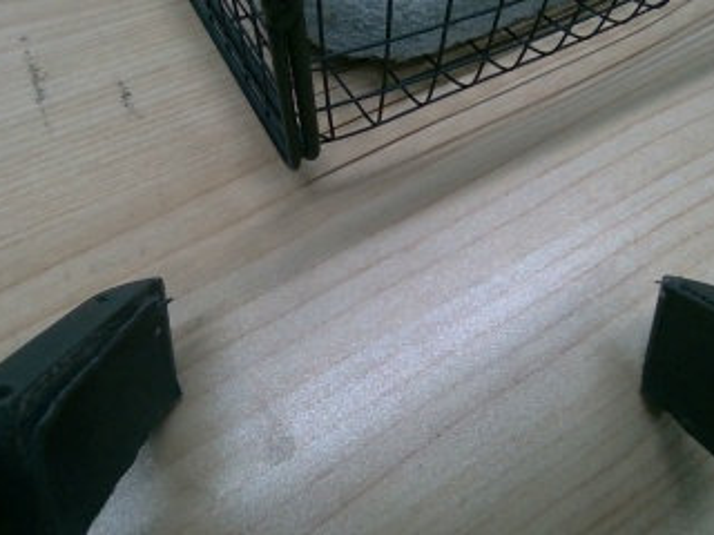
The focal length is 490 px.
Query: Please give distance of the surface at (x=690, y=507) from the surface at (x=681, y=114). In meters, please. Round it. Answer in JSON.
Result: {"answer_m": 0.10}
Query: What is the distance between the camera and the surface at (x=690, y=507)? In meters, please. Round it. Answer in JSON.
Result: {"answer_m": 0.09}
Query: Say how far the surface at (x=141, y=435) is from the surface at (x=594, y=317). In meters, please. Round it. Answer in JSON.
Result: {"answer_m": 0.09}
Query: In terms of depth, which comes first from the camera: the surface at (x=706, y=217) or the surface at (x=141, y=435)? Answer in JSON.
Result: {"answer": "surface at (x=141, y=435)"}
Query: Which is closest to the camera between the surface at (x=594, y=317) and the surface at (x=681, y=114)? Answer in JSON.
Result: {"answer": "surface at (x=594, y=317)"}
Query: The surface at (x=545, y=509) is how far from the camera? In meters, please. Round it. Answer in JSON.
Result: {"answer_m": 0.09}
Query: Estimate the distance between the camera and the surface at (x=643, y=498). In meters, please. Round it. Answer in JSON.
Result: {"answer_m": 0.09}
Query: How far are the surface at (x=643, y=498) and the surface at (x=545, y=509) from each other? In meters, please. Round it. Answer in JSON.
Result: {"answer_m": 0.02}
